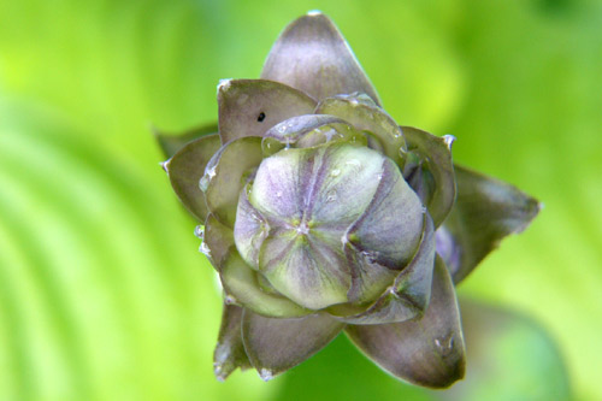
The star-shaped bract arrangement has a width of 5 centimeters.
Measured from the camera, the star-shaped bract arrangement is 12 centimeters away.
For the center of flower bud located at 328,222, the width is 2 centimeters.
